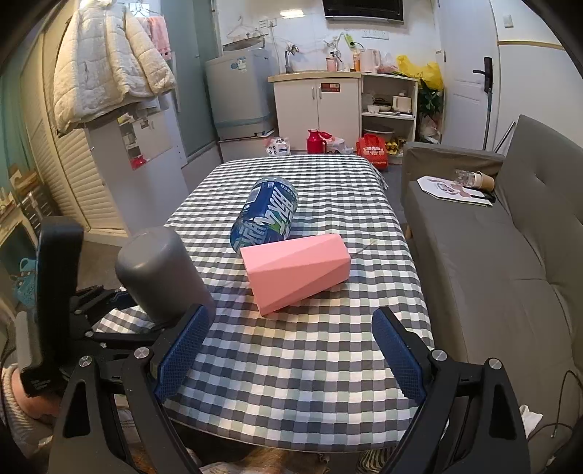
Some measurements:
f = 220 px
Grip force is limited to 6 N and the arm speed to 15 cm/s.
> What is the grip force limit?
The grip force limit is 6 N.
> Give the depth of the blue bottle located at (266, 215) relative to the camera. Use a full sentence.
The range from the camera to the blue bottle located at (266, 215) is 232 millimetres.
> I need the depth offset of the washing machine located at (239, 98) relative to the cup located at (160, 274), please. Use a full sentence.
The depth gap between the cup located at (160, 274) and the farther washing machine located at (239, 98) is 1417 millimetres.
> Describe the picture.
A black gripper reaches over a checkered tabletop holding a pink faceted object, a blue patterned cylinder and a dark rounded object, with a grey sofa and white cabinets beyond.
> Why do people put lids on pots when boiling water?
To trap heat and boil faster
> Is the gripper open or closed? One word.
Open
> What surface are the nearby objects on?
They are on a table with a checkered covering.
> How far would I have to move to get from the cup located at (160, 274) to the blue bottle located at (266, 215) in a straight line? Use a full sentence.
Between the cup located at (160, 274) and the blue bottle located at (266, 215), the distance is 123 millimetres.
